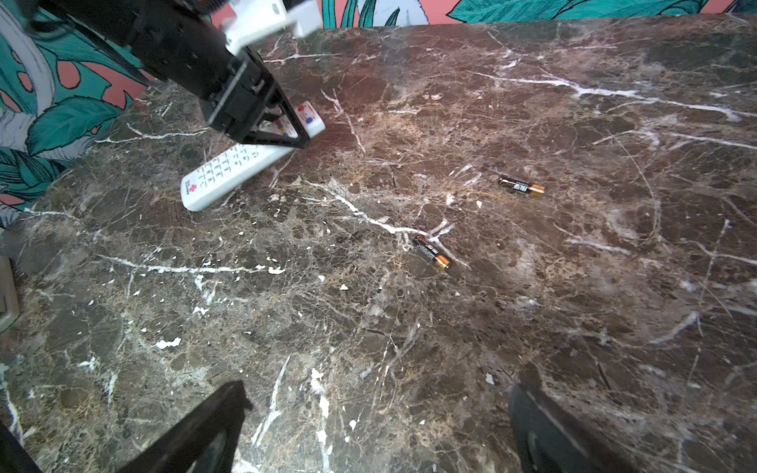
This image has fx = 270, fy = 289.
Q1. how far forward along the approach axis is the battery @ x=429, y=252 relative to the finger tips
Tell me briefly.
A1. 16.7 cm from the fingertips.

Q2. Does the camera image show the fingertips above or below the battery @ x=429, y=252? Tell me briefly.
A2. The fingertips appear below the battery @ x=429, y=252 in the camera image.

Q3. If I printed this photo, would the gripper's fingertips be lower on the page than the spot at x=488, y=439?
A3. No.

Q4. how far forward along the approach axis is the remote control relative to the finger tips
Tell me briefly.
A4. 25.5 cm from the fingertips.

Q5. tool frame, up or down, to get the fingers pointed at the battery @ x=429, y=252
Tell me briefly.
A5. Move down.

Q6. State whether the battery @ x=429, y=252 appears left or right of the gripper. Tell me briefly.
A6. Right, no doubt.

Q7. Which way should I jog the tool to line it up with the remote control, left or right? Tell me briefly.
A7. I'm going with left.

